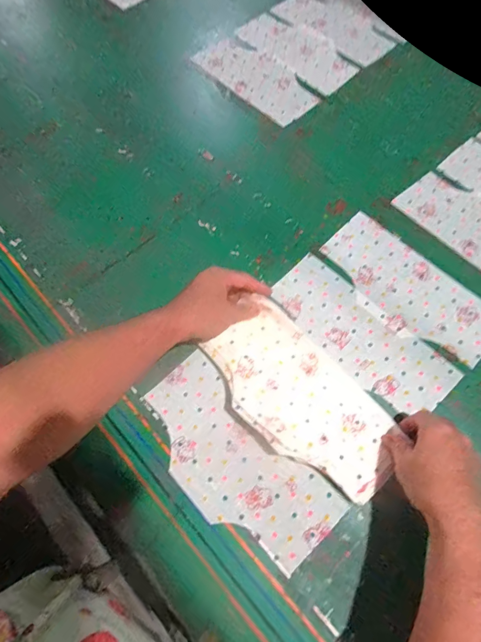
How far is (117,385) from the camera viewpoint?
401mm

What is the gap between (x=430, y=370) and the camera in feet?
1.730

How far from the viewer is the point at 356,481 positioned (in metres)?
0.453

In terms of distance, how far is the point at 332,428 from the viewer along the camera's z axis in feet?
1.580

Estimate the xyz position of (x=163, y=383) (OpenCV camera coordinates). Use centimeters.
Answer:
(-10.7, 8.8, 52.7)

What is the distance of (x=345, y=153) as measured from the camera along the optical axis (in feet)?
2.288

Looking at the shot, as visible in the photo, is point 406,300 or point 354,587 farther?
point 406,300

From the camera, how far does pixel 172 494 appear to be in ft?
1.547

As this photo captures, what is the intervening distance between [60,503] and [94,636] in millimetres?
180

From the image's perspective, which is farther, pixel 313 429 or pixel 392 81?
pixel 392 81

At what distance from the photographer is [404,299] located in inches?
22.49

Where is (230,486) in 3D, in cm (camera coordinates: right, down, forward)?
(-1.3, 20.7, 47.4)

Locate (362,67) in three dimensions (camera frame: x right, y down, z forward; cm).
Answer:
(26.1, -54.0, 80.2)

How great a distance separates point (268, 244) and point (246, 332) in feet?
0.562

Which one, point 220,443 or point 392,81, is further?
point 392,81

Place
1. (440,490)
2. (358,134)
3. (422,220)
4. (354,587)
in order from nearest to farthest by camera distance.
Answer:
(440,490) < (354,587) < (422,220) < (358,134)

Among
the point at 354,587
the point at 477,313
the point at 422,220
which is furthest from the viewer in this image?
the point at 422,220

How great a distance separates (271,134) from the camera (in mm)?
730

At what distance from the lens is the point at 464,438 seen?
0.404 meters

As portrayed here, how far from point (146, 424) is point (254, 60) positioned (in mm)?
785

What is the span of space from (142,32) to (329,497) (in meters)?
1.051

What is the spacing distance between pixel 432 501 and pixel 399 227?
0.428m

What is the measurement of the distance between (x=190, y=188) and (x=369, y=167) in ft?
1.069
